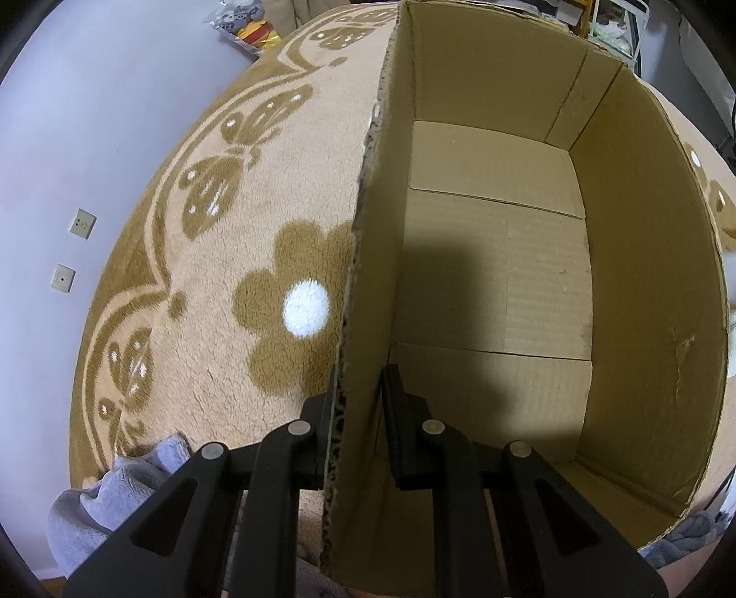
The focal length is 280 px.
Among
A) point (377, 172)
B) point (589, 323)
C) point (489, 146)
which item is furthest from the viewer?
point (489, 146)

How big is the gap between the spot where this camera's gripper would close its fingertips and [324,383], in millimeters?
42

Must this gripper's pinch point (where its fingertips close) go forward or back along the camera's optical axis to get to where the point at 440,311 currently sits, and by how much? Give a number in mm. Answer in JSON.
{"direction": "forward", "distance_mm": 29}

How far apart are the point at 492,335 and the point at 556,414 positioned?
0.227ft

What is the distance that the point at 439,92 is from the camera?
0.15 m

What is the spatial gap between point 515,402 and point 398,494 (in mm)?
87

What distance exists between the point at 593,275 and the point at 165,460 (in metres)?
0.35

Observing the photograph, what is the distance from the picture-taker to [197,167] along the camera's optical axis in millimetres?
244

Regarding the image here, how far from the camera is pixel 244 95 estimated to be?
26.6 cm

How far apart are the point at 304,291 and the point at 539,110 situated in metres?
0.21

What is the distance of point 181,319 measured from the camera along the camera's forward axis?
0.629 ft

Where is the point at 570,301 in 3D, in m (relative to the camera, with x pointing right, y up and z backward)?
(0.132, -0.001, -0.148)

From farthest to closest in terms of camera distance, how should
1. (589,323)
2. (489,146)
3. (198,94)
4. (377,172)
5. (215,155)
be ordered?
(198,94) → (215,155) → (489,146) → (589,323) → (377,172)

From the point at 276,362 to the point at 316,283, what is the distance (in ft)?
0.19

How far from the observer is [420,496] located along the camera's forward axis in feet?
0.44

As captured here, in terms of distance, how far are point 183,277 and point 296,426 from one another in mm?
192

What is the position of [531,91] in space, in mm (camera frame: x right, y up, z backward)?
(111, 140, -126)

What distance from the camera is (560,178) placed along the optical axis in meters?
0.16

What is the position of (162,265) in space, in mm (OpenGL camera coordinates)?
(-197, 34, -224)

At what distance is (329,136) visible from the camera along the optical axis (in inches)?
8.13

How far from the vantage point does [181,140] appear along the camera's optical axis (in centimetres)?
27.2

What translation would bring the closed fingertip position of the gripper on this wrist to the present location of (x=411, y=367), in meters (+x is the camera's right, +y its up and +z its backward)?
(0.027, -0.003, -0.024)

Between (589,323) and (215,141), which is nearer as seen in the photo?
(589,323)

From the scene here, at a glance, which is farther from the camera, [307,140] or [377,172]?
[307,140]

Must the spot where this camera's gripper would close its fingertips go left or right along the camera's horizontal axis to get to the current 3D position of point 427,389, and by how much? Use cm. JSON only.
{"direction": "right", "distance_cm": 3.5}

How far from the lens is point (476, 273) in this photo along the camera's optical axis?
16.0 cm
